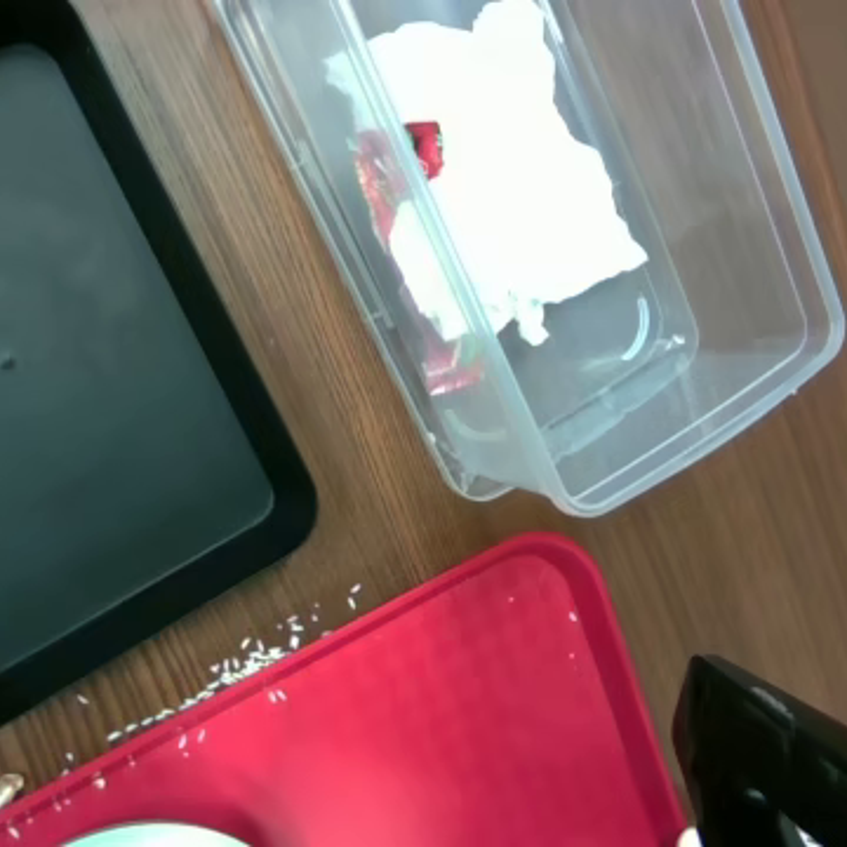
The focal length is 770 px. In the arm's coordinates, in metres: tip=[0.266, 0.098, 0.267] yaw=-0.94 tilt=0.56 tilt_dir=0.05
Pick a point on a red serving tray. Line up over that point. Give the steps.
Red serving tray: pixel (455, 732)
Spot straight below the gripper: (117, 498)
Gap right in the picture ≈ 0.181 m
Gap up in the picture ≈ -0.134 m
Picture right, in the arm's axes = (cos(yaw), sin(yaw)) = (cos(-0.94), sin(-0.94)) = (0.590, -0.808)
Picture up, in the arm's axes = (-sin(yaw), cos(yaw)) = (0.808, 0.590)
Move = gap right × picture right + gap up × picture up = 0.181 × (0.590, -0.808) + (-0.134) × (0.808, 0.590) = (-0.001, -0.225) m
New position = tip + move = (0.266, 0.098) + (-0.001, -0.225) = (0.265, -0.127) m
Length of the move = √((-0.001)² + (-0.225)²) = 0.225 m
Lined up before the move (within 0.02 m)? 0.225 ≥ 0.02, so no
